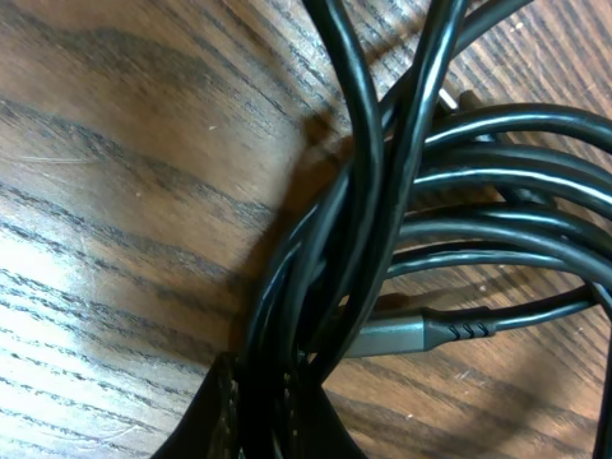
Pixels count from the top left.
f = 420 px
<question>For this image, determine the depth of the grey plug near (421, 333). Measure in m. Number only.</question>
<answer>0.098</answer>
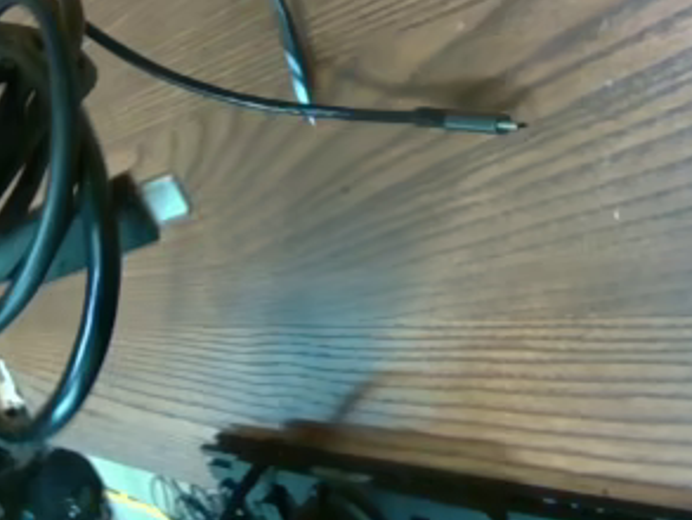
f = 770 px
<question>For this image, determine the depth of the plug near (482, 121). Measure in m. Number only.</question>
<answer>0.287</answer>
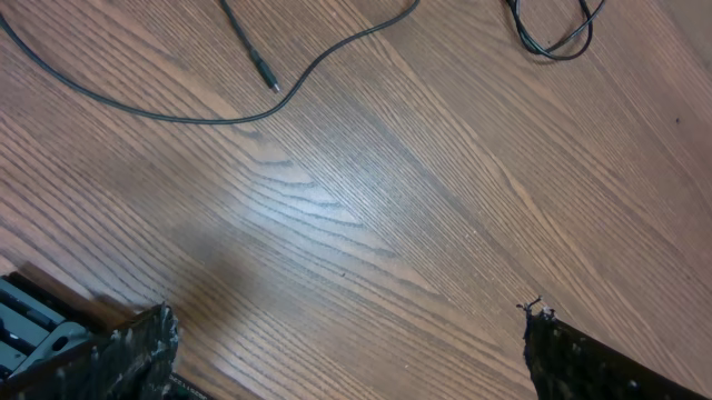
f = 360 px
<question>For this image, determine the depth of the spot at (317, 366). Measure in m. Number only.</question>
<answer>0.347</answer>
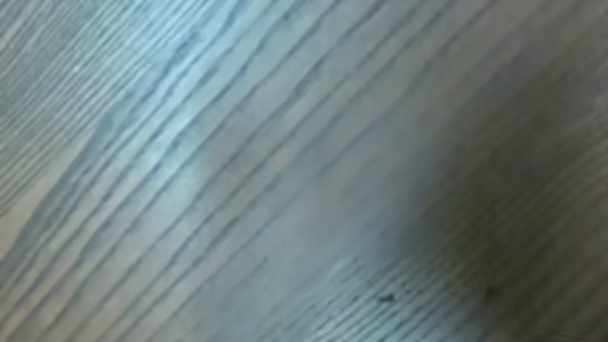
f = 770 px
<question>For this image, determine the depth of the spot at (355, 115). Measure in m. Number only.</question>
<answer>0.307</answer>
